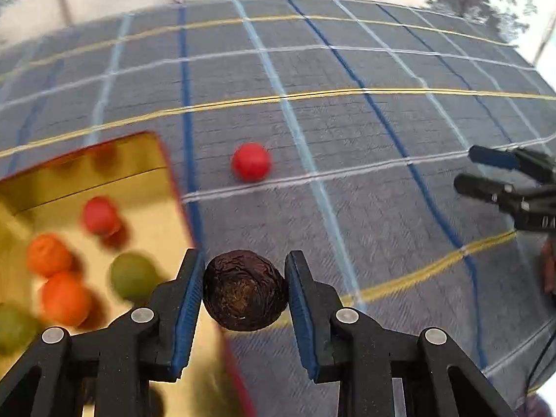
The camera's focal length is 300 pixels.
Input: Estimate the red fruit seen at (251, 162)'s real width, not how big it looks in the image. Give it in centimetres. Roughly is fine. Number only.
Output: 3
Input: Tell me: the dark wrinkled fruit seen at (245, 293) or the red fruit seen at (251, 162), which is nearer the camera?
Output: dark wrinkled fruit
